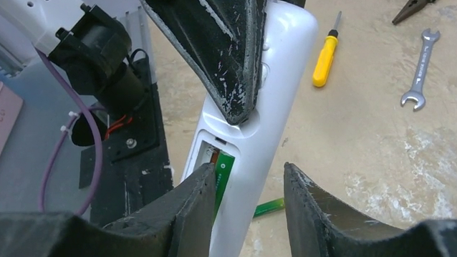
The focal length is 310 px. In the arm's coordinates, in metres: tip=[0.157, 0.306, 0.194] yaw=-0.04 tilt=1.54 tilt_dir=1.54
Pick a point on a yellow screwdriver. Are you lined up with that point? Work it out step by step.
Yellow screwdriver: pixel (327, 52)
Where the gripper would land if it went straight down: (250, 170)
Error right in the image ≈ 0.062 m
Error up in the image ≈ 0.256 m
Image right, in the arm's axes = (cos(yaw), sin(yaw)) = (cos(-0.04), sin(-0.04)) = (0.999, -0.040)
Image up, in the arm's axes = (-sin(yaw), cos(yaw)) = (0.040, 0.999)
Move = error right × image right + error up × image up = 0.062 × (0.999, -0.040) + 0.256 × (0.040, 0.999) = (0.072, 0.253) m
Target = tip + move = (0.157, 0.306) + (0.072, 0.253) = (0.229, 0.559) m
Length of the move = √(0.072² + 0.253²) = 0.263 m
Lined up (within 0.02 m)? 0.263 ≥ 0.02, so no
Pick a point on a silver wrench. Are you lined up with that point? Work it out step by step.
Silver wrench: pixel (414, 95)
Where the gripper would land if it went straight down: (250, 170)
Error right in the image ≈ 0.144 m
Error up in the image ≈ 0.170 m
Image right, in the arm's axes = (cos(yaw), sin(yaw)) = (cos(-0.04), sin(-0.04)) = (0.999, -0.040)
Image up, in the arm's axes = (-sin(yaw), cos(yaw)) = (0.040, 0.999)
Move = error right × image right + error up × image up = 0.144 × (0.999, -0.040) + 0.170 × (0.040, 0.999) = (0.151, 0.164) m
Target = tip + move = (0.157, 0.306) + (0.151, 0.164) = (0.308, 0.470) m
Length of the move = √(0.151² + 0.164²) = 0.223 m
Lined up (within 0.02 m)? 0.223 ≥ 0.02, so no
